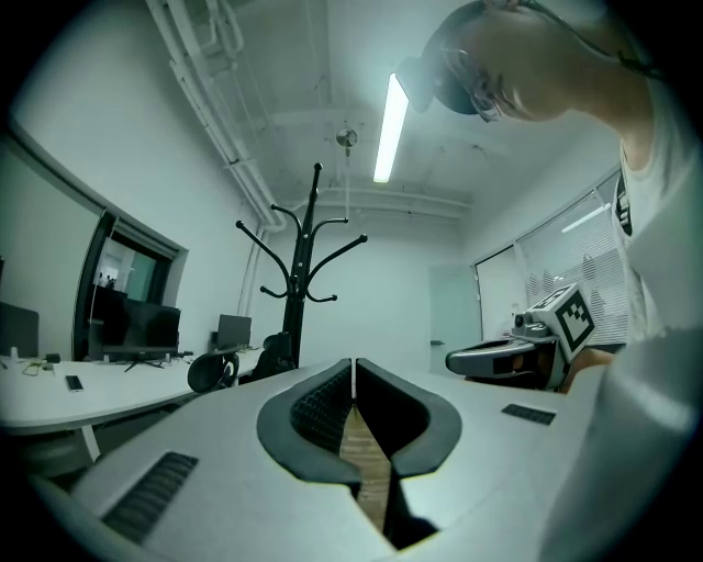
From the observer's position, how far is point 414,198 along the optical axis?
2.940 metres

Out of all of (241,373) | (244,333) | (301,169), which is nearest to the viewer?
(241,373)

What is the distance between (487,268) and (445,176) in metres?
1.778

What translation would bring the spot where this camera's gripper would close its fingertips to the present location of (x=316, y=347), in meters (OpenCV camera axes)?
(-0.557, 1.062, 2.394)

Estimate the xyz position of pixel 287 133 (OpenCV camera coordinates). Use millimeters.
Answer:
(-905, -2052, 1815)

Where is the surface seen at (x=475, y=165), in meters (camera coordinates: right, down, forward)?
(2.004, -1.831, 2.000)

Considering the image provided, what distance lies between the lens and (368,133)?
182.4 centimetres

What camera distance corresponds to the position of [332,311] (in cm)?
265.3

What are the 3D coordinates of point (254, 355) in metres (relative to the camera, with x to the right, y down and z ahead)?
(-1.329, 1.063, 1.964)

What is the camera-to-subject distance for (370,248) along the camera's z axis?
2.955m

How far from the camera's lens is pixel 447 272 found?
111.58 inches

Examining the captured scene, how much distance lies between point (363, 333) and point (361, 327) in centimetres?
9.0

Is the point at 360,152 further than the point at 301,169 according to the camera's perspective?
No

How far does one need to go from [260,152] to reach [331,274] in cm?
234.1

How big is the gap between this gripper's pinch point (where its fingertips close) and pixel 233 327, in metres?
2.429

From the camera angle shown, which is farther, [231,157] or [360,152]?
[360,152]

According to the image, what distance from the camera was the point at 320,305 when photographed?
266.9cm

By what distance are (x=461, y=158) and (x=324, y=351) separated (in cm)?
376.2

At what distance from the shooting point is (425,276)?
283.4 centimetres

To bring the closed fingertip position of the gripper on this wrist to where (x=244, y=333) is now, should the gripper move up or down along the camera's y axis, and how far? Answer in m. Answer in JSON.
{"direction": "down", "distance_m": 0.762}

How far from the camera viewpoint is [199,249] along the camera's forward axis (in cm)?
146.3

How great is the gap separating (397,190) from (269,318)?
328.1cm

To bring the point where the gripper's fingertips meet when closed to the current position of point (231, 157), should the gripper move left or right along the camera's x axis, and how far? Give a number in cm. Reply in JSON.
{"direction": "left", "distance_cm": 134.3}

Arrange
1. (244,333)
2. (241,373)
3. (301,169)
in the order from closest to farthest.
(241,373)
(244,333)
(301,169)

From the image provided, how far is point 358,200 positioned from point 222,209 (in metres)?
2.291

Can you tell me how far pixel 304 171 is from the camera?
8.377 ft

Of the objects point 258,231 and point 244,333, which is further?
point 258,231
